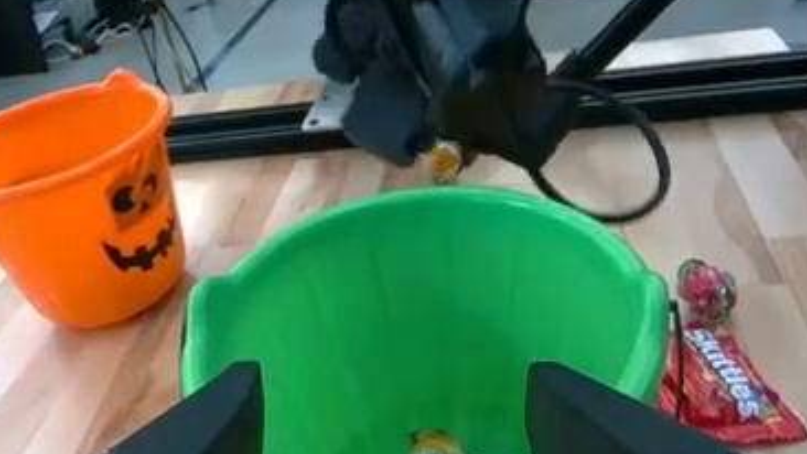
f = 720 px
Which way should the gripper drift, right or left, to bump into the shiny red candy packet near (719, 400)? right
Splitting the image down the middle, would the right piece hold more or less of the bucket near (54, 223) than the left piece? less
